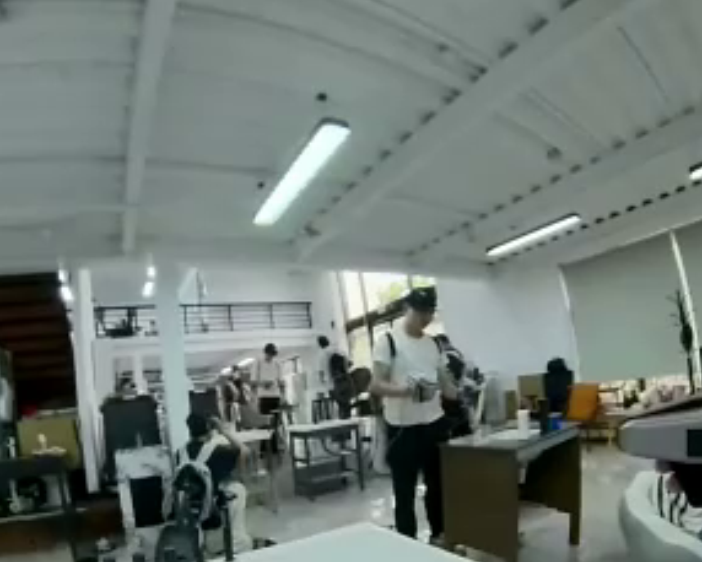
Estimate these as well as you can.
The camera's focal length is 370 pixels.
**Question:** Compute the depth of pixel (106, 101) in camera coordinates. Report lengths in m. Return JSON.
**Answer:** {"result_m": 1.70}

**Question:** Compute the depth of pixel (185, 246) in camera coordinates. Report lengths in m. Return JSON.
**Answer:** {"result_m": 3.36}

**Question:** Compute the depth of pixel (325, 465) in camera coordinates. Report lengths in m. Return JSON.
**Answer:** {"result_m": 3.45}

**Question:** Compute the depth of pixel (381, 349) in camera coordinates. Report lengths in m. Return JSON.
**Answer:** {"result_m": 2.06}

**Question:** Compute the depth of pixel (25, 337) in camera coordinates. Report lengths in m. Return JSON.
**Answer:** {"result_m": 2.86}

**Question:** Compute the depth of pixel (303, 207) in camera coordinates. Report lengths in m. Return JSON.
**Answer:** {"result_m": 3.45}

